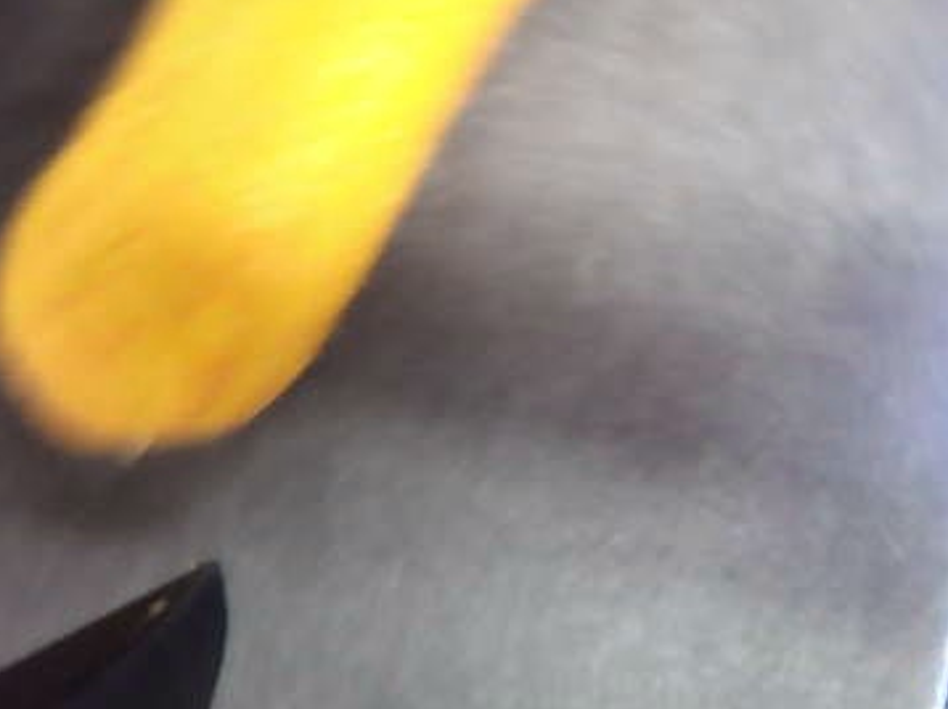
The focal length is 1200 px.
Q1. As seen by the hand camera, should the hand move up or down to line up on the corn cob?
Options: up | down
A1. up

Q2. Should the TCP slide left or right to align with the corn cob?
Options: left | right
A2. left

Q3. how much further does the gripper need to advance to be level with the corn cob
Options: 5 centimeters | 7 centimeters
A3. 5 centimeters

